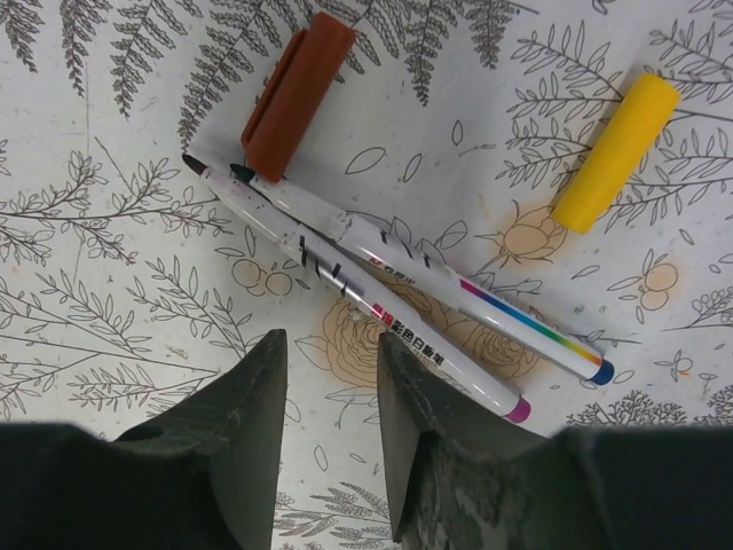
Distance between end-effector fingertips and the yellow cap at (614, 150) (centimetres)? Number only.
9.3
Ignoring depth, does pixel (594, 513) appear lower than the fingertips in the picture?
yes
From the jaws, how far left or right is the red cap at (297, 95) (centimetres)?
0.9 to the left
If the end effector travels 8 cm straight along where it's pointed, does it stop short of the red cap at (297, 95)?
no
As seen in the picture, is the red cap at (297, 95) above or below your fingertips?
above
